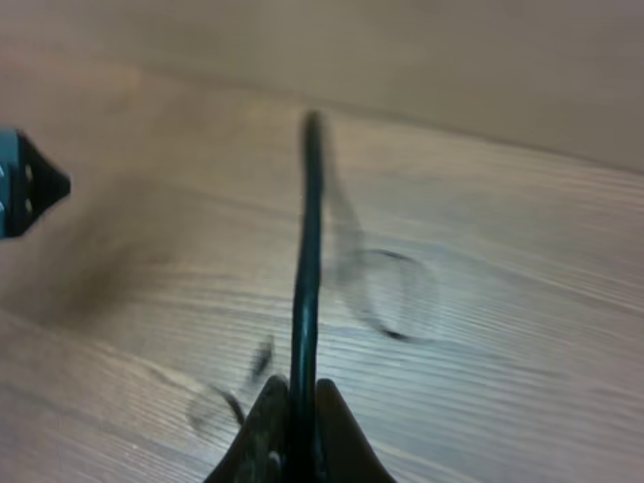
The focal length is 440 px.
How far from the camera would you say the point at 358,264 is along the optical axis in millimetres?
503

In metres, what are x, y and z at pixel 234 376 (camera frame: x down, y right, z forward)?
(0.146, -0.096, 0.470)

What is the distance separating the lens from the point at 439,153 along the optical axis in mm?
544

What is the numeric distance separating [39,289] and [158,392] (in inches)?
8.06

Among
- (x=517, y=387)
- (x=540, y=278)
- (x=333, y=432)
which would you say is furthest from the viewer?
(x=540, y=278)

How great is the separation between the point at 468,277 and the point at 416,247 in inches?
2.59

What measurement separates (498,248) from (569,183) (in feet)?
0.401

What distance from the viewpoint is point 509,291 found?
0.481m

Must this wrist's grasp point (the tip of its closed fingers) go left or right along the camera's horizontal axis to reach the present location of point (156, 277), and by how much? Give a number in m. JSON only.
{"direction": "left", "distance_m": 0.196}

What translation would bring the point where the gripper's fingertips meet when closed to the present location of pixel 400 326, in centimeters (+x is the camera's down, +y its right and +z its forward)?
(5.8, 8.8, 38.1)

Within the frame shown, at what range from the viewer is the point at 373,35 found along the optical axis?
0.452 meters

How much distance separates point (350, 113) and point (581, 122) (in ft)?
0.871

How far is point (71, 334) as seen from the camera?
1.635 feet

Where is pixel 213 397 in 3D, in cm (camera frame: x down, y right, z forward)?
(16.8, -11.6, 46.4)

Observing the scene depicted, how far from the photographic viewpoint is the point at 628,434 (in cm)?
42.7

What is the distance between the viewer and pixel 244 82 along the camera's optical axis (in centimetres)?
59.1

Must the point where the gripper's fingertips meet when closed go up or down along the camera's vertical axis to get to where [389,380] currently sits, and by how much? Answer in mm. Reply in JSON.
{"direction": "down", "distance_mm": 111}

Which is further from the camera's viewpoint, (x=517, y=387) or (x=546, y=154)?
(x=546, y=154)

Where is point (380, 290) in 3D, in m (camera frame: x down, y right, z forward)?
(0.055, 0.065, 0.492)

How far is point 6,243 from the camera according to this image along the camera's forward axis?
1.790 ft

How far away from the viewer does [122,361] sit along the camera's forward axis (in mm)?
484

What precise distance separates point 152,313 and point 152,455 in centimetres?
15.1

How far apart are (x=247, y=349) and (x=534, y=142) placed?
1.362 feet

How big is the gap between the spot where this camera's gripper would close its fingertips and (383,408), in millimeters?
386

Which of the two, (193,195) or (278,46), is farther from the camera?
(193,195)

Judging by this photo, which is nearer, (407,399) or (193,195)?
(407,399)

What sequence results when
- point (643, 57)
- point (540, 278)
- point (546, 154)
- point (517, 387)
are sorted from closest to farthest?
point (643, 57) → point (517, 387) → point (540, 278) → point (546, 154)
